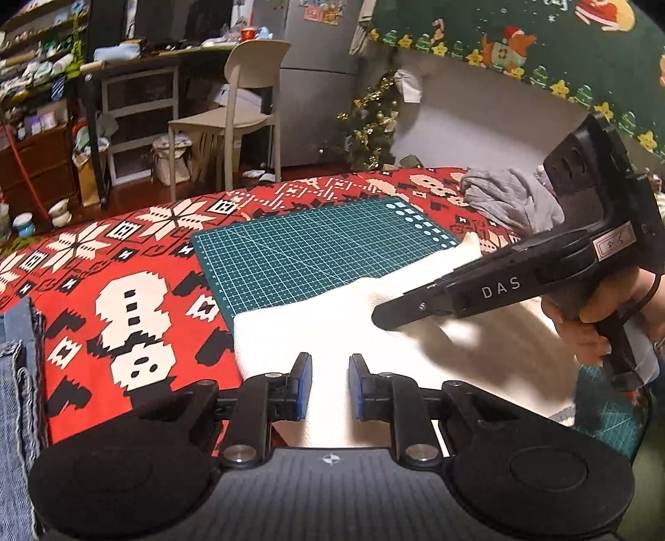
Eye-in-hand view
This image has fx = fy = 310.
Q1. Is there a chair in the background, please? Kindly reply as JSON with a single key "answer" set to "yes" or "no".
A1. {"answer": "yes"}

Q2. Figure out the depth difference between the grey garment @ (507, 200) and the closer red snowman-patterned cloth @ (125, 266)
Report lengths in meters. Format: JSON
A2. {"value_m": 0.185}

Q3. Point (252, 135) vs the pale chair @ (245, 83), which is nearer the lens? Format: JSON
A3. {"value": "pale chair @ (245, 83)"}

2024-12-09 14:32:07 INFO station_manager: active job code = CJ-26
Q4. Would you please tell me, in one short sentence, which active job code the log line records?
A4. The active job code is CJ-26.

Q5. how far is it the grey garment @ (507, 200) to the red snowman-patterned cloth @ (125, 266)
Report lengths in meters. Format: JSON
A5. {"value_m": 0.538}

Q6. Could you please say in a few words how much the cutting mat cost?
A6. Can't tell from the photo.

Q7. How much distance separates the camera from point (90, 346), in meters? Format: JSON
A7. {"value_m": 0.181}

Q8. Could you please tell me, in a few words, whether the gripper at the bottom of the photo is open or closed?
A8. It is open.

